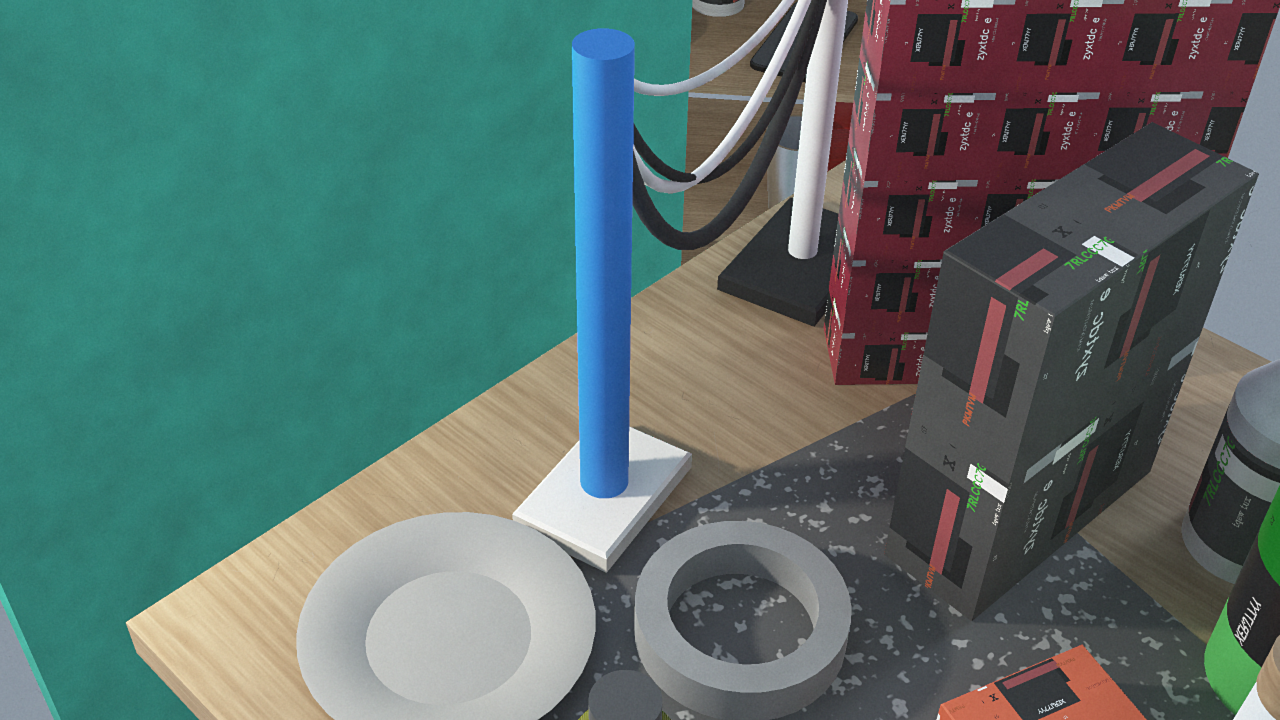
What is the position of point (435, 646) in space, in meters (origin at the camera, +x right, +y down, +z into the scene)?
(-0.103, 0.144, 0.717)

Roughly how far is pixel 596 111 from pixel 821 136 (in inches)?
11.55

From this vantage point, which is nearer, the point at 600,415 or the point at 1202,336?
the point at 600,415

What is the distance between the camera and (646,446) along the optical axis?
809 millimetres

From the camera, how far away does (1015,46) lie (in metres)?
0.719

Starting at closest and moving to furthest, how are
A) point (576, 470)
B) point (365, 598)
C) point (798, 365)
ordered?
1. point (365, 598)
2. point (576, 470)
3. point (798, 365)

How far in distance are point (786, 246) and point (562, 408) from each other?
0.202 meters

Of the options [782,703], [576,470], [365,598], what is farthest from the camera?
[576,470]

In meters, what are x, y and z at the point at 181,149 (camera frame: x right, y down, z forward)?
(-0.268, -0.123, 0.835)

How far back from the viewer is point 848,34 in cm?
161.0

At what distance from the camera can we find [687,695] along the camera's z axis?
0.691 m

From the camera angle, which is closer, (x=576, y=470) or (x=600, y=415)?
(x=600, y=415)

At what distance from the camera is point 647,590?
0.720m

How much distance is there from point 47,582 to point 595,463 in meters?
0.402

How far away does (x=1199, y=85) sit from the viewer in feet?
2.422

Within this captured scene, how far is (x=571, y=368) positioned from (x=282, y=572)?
8.65 inches

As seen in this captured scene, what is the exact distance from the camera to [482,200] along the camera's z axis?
1054mm

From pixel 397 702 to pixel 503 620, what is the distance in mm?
70

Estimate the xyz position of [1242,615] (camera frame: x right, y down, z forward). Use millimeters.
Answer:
(285, 121, 675)

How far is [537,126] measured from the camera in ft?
3.476

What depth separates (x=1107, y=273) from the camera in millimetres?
622

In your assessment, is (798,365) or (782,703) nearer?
(782,703)

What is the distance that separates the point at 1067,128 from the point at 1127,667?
0.279 m
